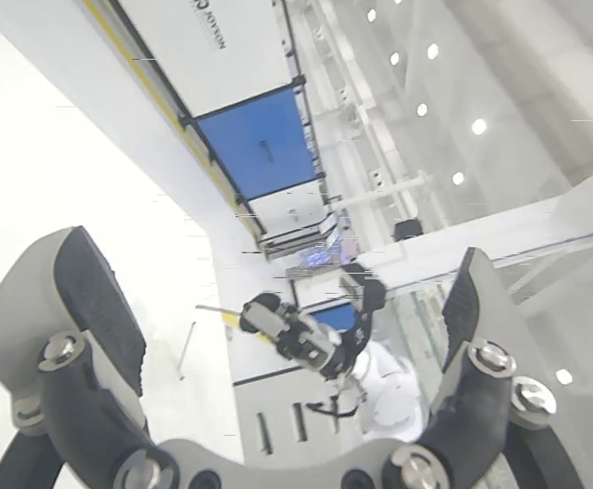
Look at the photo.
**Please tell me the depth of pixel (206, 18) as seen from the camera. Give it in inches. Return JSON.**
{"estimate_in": 88.7}

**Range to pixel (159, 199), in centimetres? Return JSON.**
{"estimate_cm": 71.3}

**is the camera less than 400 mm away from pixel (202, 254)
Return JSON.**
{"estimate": false}

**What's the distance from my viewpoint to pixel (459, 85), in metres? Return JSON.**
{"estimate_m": 5.224}

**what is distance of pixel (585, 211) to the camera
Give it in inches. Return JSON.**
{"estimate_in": 144.0}

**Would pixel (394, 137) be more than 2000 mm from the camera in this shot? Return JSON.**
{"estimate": true}

